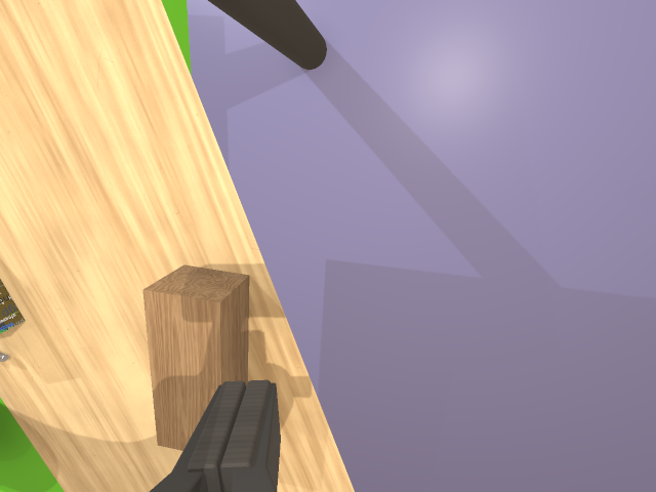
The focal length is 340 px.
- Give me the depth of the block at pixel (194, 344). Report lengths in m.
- ~0.212 m.
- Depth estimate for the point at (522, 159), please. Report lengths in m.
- ~0.841 m.
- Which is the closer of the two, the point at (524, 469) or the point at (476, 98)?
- The point at (476, 98).
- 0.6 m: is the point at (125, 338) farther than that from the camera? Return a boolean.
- False
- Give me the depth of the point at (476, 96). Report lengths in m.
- ~0.821 m.
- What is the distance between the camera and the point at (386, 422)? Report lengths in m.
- ~1.168 m.
